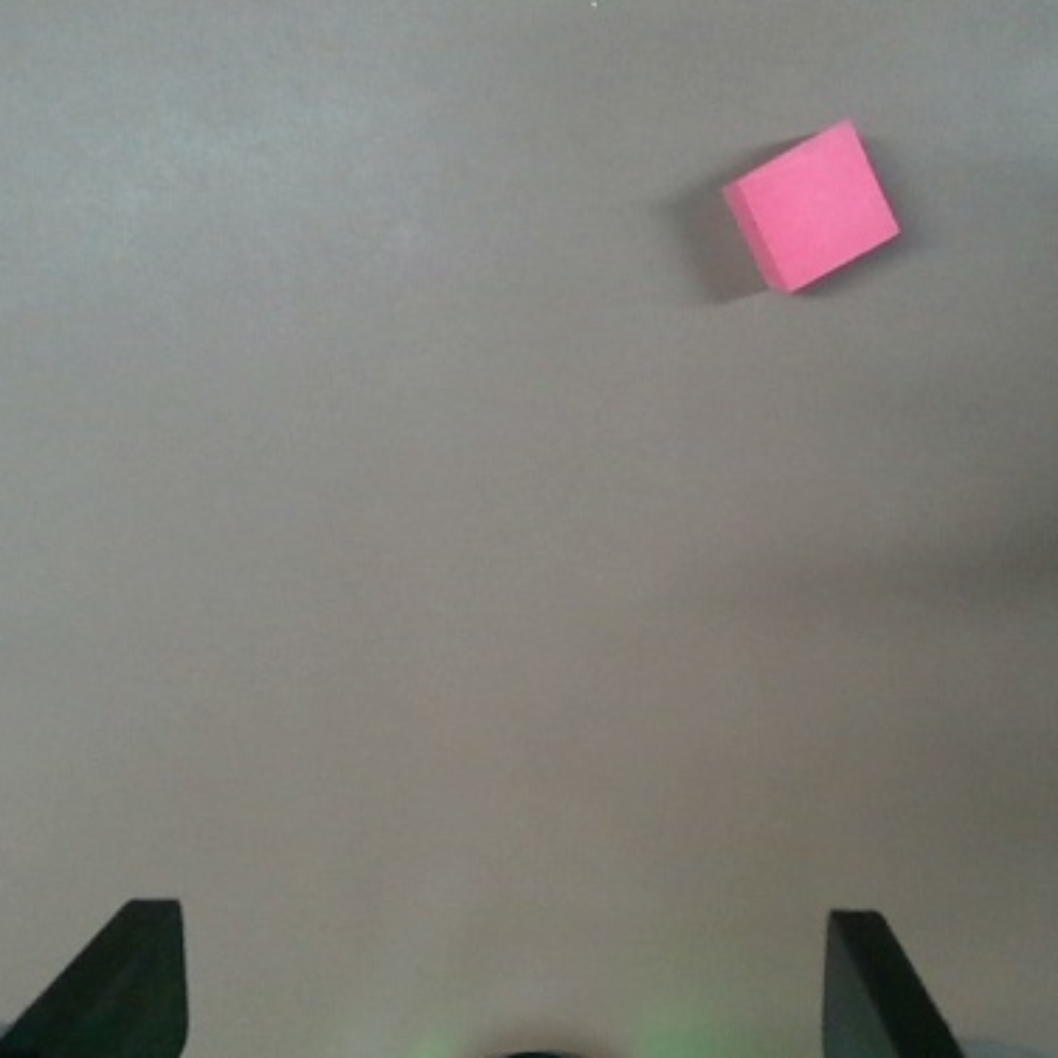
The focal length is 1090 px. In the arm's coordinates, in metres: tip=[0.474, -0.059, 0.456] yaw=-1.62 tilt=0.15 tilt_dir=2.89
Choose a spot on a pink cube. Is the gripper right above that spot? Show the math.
Pink cube: pixel (811, 206)
Spot straight below the gripper: (580, 479)
Error right in the image: about 0.114 m
Error up in the image: about 0.140 m
Image right, in the arm's axes = (cos(yaw), sin(yaw)) = (cos(-1.62), sin(-1.62)) = (-0.049, -0.999)
Image up, in the arm's axes = (-sin(yaw), cos(yaw)) = (0.999, -0.049)
Move = error right * image right + error up * image up = 0.114 * (-0.049, -0.999) + 0.140 * (0.999, -0.049) = (0.134, -0.121) m
Goal = tip + move = (0.474, -0.059) + (0.134, -0.121) = (0.608, -0.180) m
Length of the move = sqrt(0.134^2 + (-0.121)^2) = 0.181 m
Lined up (within 0.02 m)? 0.181 >= 0.02, so no
